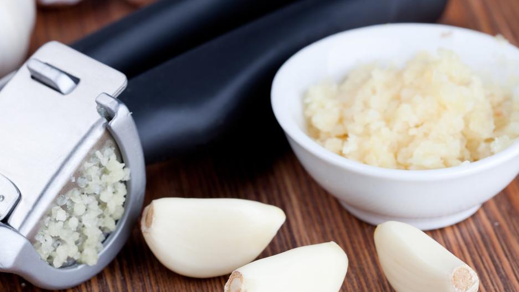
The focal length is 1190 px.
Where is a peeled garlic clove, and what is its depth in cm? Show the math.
Location: (208, 233)
Endpoints: (143, 236), (279, 226)
Apparent span = sqrt((279 - 143)**2 + (236 - 226)**2) = 136 px
True span ~ 3.1 cm
Depth = focal length * true span / apparent span = 1190 * 3.1 / 136 = 27.1 cm
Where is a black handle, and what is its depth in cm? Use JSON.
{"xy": [262, 49], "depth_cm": 30.6}
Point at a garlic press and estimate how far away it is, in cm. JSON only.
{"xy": [83, 114], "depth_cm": 26.5}
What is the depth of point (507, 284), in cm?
27.7
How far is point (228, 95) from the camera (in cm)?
29.7
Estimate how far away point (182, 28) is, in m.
0.32
